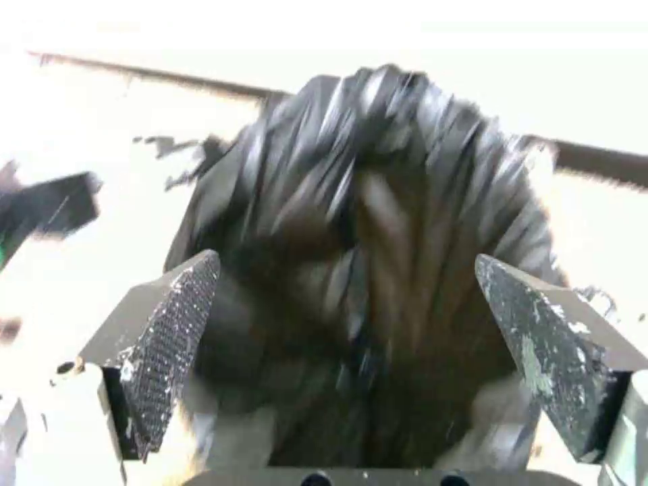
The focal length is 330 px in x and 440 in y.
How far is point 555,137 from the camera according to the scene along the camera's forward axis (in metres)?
0.513

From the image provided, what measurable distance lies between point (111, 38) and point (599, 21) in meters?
0.894

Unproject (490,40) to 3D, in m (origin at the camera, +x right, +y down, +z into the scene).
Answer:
(0.231, -0.213, 0.453)

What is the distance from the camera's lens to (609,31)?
0.396 metres

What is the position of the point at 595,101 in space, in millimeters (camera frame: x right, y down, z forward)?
(382, -149, 455)

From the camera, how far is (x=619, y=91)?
0.435m

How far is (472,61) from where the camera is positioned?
0.482 m

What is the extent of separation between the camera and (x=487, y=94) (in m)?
0.510

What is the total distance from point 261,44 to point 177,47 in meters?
0.208

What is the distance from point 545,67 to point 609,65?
7.0cm

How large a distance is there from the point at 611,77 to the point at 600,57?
30mm

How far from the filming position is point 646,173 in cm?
49.5

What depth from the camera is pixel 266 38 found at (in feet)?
1.916

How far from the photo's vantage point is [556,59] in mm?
437

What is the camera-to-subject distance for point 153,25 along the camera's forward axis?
2.163 ft

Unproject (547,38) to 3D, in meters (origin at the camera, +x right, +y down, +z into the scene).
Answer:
(0.293, -0.202, 0.424)

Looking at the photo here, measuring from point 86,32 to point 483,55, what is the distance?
844 mm
